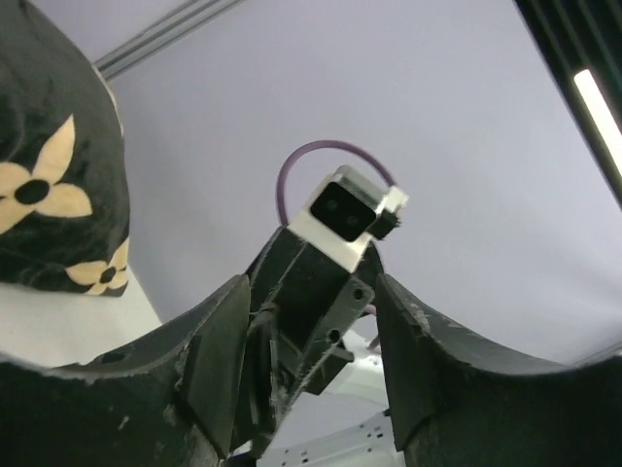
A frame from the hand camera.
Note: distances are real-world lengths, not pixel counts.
How far is the spot at pixel (x=331, y=267) located from the spot at pixel (x=555, y=334)? Answer in a sentence.
Answer:
It's about 739 millimeters.
Which one is farther, camera-wise: the spot at pixel (x=450, y=207) or the spot at pixel (x=13, y=211)? Tell me briefly.
Answer:
The spot at pixel (x=450, y=207).
The spot at pixel (x=458, y=341) and the spot at pixel (x=577, y=327): which is further from the camera? Tell me briefly.
Answer:
Farther: the spot at pixel (x=577, y=327)
Quick one: depth of the spot at pixel (x=535, y=363)? Tell me briefly.
Answer:
Around 65 millimeters.
Depth estimate for the spot at pixel (x=331, y=267), please. Tell me briefly.
Answer:
Maybe 260 millimeters.
I want to know how far the spot at pixel (x=555, y=334) is from the camera. Answer in a sentence.
Answer:
The camera is 783 millimeters from the spot at pixel (x=555, y=334).
